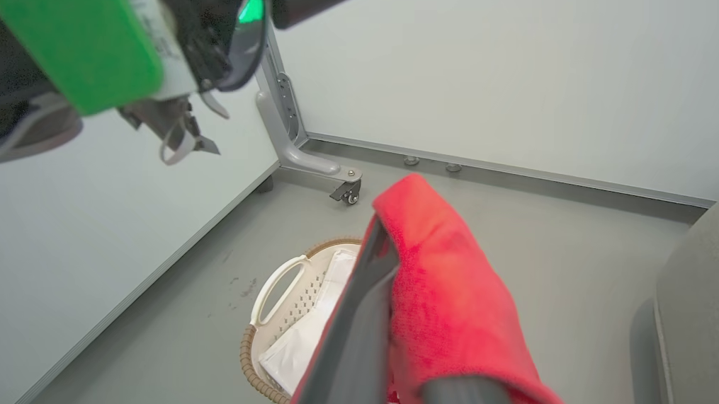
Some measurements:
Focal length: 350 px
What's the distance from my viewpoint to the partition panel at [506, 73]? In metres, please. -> 0.58 m
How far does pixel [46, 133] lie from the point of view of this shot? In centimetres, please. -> 10 cm
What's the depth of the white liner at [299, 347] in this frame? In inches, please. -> 19 in
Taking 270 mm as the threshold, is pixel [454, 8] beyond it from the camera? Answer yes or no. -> Yes
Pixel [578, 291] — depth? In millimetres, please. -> 548 mm
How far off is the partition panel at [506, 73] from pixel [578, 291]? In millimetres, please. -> 391 mm
